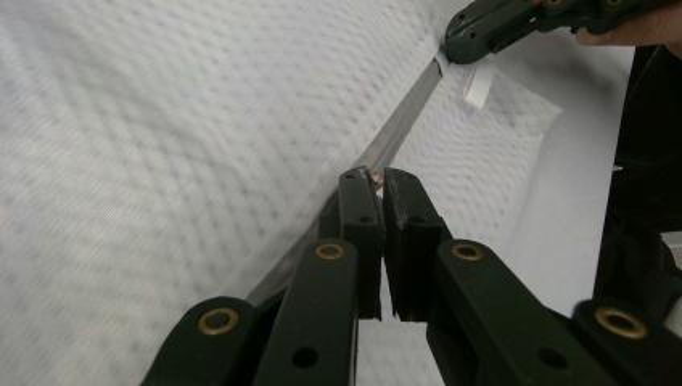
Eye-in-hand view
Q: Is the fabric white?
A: Yes, it's white.
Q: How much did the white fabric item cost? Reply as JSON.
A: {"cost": null, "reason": "can't tell from the photo"}
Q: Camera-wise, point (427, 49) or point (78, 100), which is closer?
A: point (78, 100)
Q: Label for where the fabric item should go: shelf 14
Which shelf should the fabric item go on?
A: The fabric item should go on shelf 14.
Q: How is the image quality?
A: The image is somewhat grainy and soft, with dull indoor lighting.
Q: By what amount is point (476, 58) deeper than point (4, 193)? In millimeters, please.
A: 86 mm
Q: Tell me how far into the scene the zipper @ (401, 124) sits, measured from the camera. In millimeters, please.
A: 156 mm
